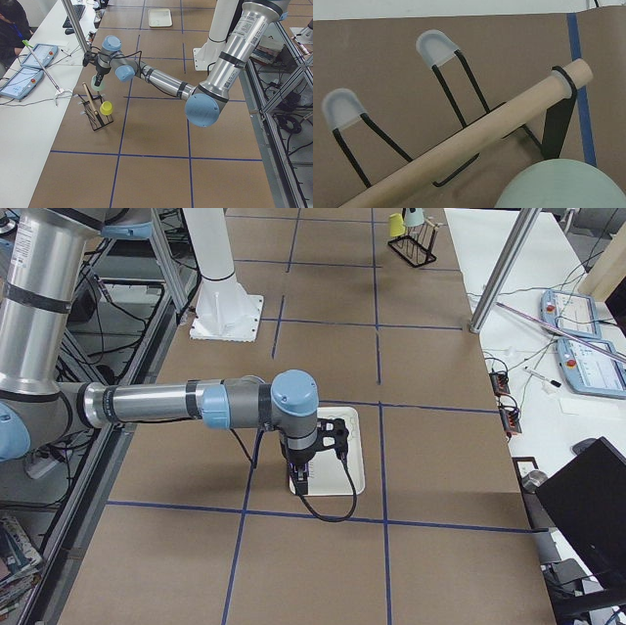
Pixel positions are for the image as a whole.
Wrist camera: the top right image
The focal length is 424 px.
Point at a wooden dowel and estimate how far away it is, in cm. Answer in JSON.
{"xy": [434, 167], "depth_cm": 20.0}
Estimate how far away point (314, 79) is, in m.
0.414
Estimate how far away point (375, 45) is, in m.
0.433
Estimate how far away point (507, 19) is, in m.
0.451
